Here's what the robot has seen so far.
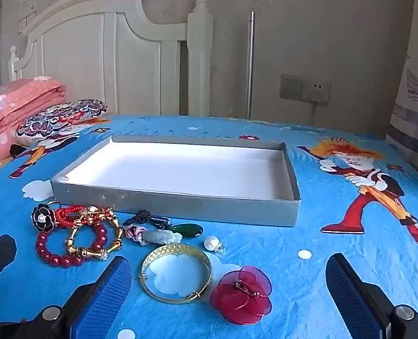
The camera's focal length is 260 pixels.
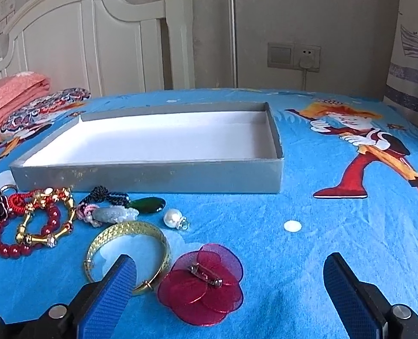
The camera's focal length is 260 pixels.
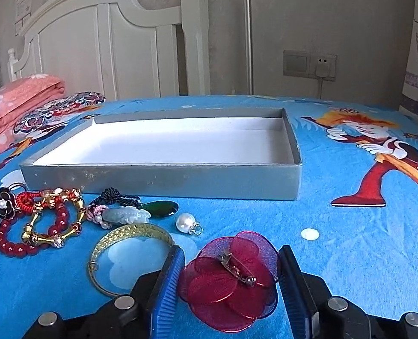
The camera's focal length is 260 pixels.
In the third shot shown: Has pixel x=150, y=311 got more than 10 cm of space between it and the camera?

no

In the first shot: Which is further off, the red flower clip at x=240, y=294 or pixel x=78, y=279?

pixel x=78, y=279

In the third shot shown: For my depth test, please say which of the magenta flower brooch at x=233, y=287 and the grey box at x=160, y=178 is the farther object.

the grey box

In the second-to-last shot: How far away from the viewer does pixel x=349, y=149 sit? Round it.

28 cm

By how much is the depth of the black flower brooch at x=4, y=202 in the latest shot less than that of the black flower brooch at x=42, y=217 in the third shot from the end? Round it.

4 cm

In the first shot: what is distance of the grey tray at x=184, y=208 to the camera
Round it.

26 cm

